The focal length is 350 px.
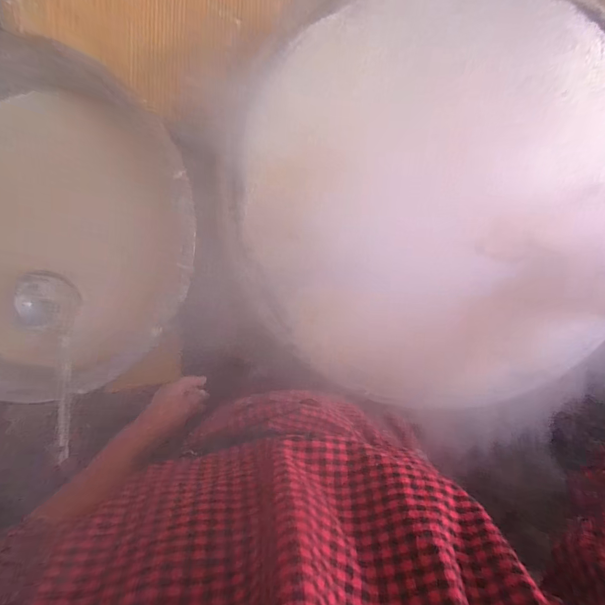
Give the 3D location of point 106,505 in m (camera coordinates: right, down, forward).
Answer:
(-0.117, 0.124, 0.221)

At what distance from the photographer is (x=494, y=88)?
0.48 meters

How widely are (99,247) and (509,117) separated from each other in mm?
883

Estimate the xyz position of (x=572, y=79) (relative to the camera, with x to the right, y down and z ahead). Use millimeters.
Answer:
(369, -303, 460)

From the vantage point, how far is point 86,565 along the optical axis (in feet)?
0.59

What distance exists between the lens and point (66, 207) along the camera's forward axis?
0.83 m

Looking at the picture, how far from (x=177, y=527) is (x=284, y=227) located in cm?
40.7

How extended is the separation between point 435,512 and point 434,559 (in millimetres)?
27

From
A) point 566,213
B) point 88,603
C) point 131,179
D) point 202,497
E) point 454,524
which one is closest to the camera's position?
point 88,603

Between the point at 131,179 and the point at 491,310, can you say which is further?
the point at 131,179

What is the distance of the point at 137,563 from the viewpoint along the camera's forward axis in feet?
0.58

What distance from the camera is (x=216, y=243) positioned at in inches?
21.77

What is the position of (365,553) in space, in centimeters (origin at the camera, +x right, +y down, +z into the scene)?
(3.5, 13.4, 17.9)

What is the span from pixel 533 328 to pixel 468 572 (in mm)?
428

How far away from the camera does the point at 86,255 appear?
884 mm

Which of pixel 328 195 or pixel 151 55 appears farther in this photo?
pixel 151 55

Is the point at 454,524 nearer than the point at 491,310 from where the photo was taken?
Yes

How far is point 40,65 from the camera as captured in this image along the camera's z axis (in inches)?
26.30

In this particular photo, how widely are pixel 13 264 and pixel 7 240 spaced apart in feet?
0.17

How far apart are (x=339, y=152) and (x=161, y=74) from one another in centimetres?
43.6

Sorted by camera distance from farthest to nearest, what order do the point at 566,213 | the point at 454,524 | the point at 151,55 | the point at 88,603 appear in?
the point at 151,55, the point at 566,213, the point at 454,524, the point at 88,603

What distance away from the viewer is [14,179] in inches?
29.53

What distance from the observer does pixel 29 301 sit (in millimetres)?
680
